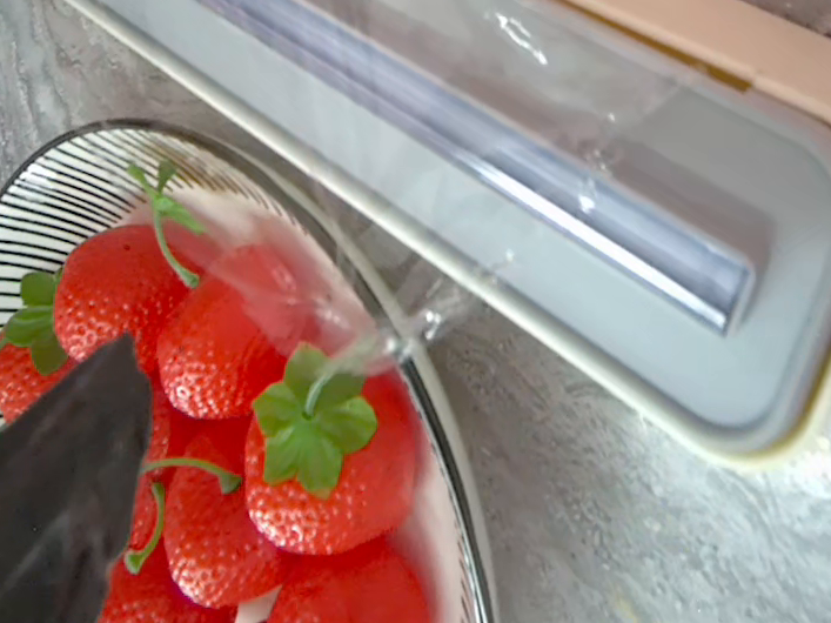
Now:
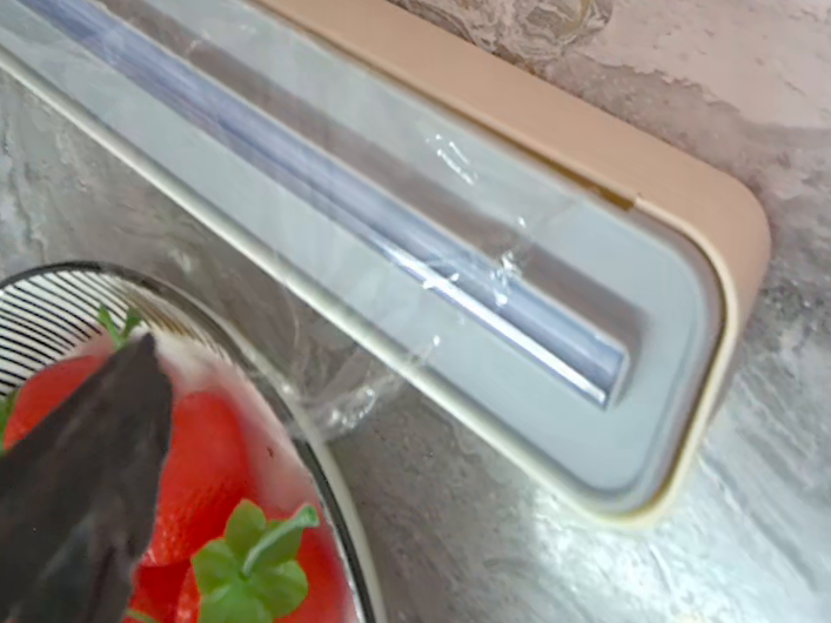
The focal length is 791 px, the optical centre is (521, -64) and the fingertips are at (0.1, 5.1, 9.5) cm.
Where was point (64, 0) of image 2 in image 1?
out of view
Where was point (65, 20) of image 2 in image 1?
out of view
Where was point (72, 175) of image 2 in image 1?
[101, 55]
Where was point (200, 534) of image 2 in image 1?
[259, 380]
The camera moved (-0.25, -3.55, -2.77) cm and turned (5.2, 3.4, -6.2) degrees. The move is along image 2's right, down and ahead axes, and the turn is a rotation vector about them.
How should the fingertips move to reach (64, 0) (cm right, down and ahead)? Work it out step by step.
Match in image 1: out of view, so can't triangulate
Depth by eye ≈ 21.1 cm
Right of the camera = (x - centre x) × depth / focal length = (64 - 521) × 21.1 / 791 = -12.2 cm
Down from the camera = (y - centre y) × depth / focal length = (0 - (-64)) × 21.1 / 791 = 1.7 cm
From the fingertips = (right, down, depth) - fingertips = (-12.2, 1.7, 21.1) - (0.1, 5.1, 9.5) = (-12.3, -3.4, 11.6) cm
Between the fingers? no
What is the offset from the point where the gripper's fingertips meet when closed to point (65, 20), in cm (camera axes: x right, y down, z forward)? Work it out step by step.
Match in image 1: out of view, so can't triangulate
Depth by eye ≈ 21.0 cm
Right of the camera ≈ -12.2 cm
Down from the camera ≈ 2.1 cm
From the fingertips = (right, down, depth) - fingertips = (-12.2, 2.1, 21.0) - (0.1, 5.1, 9.5) = (-12.3, -3.0, 11.5) cm
Between the fingers? no
